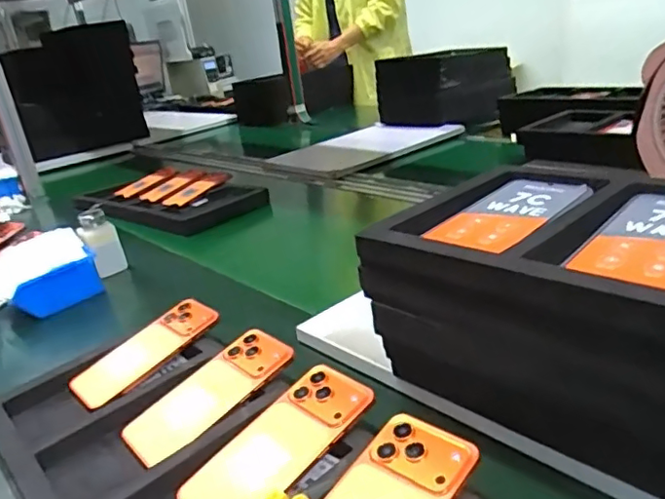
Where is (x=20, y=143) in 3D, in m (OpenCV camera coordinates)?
(-0.840, -0.285, 1.506)

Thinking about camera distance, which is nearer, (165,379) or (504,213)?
(504,213)

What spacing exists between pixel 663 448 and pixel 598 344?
7.3 cm

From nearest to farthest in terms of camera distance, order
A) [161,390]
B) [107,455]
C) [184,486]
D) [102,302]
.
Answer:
[184,486]
[107,455]
[161,390]
[102,302]

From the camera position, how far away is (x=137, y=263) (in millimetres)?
967

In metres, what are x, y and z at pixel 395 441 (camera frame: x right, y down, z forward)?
(0.047, 0.142, 0.413)

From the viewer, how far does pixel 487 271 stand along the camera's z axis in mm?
359

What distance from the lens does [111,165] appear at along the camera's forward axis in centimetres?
192.0

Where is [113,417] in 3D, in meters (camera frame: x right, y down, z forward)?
(-0.210, 0.161, 0.535)

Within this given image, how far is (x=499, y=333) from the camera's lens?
0.374m

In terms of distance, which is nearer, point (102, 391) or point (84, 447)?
point (84, 447)

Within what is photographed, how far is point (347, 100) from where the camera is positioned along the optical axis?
2443mm

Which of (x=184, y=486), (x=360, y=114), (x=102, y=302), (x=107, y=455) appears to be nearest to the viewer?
(x=184, y=486)

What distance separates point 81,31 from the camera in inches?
74.56

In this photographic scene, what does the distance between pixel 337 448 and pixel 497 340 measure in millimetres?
156

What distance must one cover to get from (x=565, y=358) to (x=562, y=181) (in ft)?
0.725

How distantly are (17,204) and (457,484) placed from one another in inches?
54.38

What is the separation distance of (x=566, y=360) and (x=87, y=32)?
6.486ft

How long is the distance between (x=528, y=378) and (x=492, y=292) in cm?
6.8

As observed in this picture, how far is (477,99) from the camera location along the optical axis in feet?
5.429

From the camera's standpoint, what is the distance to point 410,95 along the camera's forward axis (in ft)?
5.347

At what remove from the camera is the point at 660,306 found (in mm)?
289

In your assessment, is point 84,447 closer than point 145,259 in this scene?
Yes
